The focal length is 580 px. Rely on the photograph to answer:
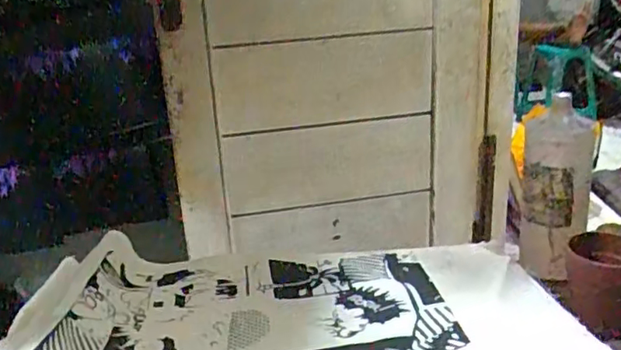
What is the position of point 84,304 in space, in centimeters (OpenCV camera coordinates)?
(-24.6, 14.1, 63.2)

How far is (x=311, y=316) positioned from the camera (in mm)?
624

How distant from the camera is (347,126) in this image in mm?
1581

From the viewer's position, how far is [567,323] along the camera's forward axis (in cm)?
56.4

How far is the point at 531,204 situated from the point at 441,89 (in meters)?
1.08

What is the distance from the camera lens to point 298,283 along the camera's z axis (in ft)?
2.29

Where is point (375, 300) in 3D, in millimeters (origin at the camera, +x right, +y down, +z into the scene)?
(72, 138, 644)

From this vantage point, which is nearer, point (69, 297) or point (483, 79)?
point (69, 297)

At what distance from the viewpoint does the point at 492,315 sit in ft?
1.97

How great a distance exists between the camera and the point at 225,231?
1624 millimetres

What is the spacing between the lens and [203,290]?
0.69 m

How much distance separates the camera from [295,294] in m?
0.68

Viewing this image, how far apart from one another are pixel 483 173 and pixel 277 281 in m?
1.33

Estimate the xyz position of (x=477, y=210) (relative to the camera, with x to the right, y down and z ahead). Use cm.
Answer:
(55.9, 11.8, 195.8)

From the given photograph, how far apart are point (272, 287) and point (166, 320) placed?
12.7 cm

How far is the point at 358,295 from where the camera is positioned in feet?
2.16

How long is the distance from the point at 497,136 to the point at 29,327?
1.50m

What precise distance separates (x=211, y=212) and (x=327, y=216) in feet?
1.10

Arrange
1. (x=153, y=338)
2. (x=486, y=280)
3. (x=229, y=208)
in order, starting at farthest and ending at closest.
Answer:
(x=229, y=208)
(x=486, y=280)
(x=153, y=338)

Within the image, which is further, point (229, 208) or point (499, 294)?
point (229, 208)

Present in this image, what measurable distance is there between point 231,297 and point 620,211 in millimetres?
521

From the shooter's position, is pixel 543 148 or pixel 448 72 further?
pixel 448 72

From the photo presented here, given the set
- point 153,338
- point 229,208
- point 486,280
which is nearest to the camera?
point 153,338
